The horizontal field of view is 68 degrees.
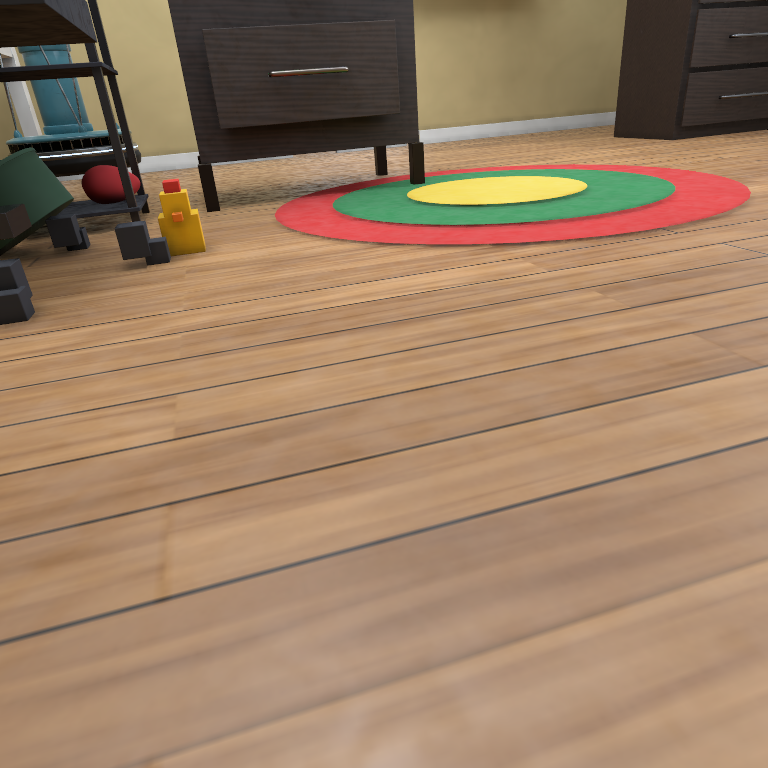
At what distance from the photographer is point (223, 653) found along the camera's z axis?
0.341 metres

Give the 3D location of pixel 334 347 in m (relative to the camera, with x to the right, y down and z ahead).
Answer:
(-0.067, -0.049, 0.760)

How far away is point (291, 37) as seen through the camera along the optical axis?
1.738 m

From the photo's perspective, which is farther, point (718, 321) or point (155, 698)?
point (718, 321)

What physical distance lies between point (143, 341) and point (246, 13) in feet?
4.541

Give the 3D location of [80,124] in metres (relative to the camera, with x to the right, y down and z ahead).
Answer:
(-1.157, -0.989, 2.152)

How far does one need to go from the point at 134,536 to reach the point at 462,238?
39.35 inches

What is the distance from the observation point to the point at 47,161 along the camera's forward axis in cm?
203.4

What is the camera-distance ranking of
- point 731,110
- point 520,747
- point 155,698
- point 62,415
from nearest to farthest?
point 520,747, point 155,698, point 62,415, point 731,110

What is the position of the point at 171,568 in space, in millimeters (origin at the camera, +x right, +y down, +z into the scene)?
(-154, 134, 409)

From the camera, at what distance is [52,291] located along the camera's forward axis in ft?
3.707

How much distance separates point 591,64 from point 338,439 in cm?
456.4

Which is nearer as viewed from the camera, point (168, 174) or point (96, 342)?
point (96, 342)

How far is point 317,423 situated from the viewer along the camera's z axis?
0.581 m

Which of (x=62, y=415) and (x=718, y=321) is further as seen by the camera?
(x=718, y=321)

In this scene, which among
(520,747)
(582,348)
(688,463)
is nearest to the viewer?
(520,747)

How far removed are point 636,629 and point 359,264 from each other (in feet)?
3.007

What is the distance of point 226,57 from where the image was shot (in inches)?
67.36

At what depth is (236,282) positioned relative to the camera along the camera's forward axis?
1088 mm

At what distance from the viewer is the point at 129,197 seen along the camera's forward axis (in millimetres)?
1678

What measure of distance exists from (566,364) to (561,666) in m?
0.405

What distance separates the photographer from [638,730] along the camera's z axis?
0.928 ft

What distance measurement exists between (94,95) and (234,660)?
12.778ft
